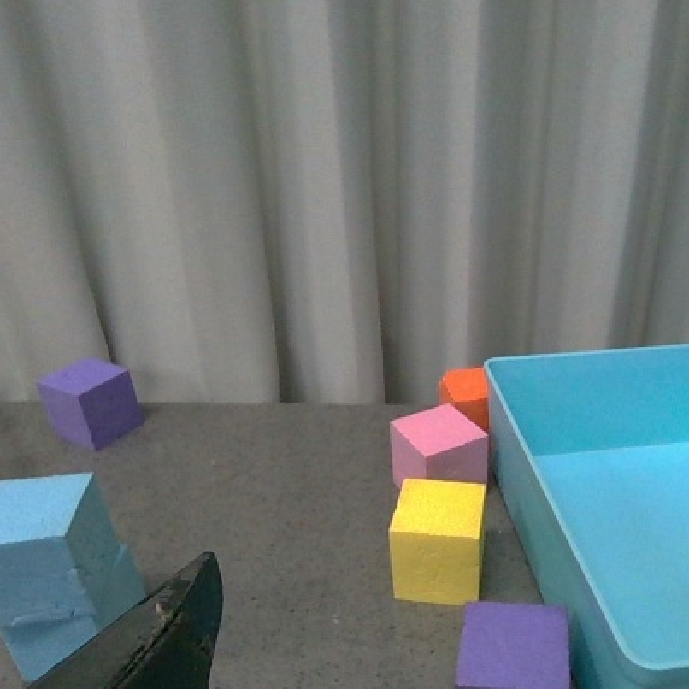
TCP advance needed to reach the yellow cube - 25.8 cm
